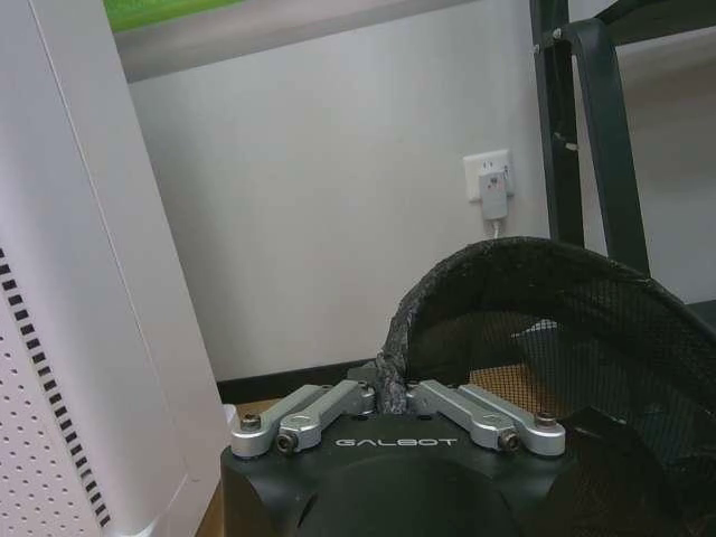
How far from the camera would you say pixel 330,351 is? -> Estimated at 931 millimeters.
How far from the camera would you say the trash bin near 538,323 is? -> Estimated at 282 millimeters.
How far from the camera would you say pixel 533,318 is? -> Estimated at 282 millimeters.
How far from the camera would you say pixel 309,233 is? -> Estimated at 867 millimeters.
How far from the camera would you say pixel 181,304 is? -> Estimated at 632 millimeters.
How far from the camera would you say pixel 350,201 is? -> Estimated at 845 millimeters.
